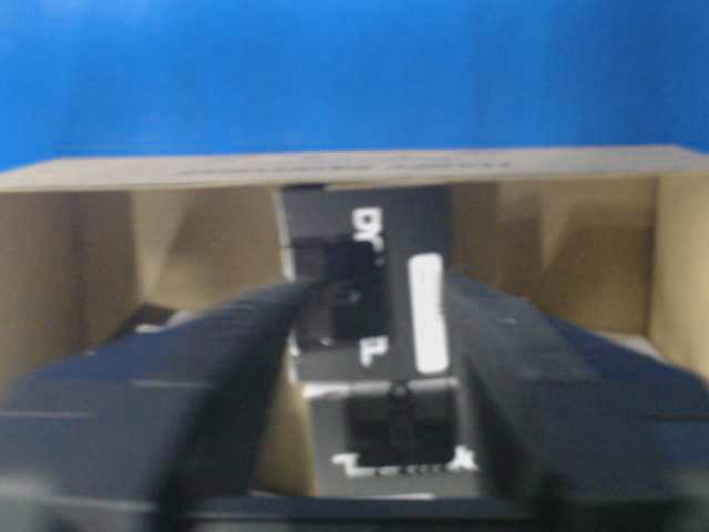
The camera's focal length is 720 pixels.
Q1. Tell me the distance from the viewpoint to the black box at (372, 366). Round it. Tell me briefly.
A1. About 21 cm.

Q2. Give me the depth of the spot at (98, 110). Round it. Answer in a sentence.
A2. The camera is 25 cm from the spot at (98, 110).

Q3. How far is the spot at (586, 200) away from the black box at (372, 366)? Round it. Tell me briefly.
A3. approx 10 cm

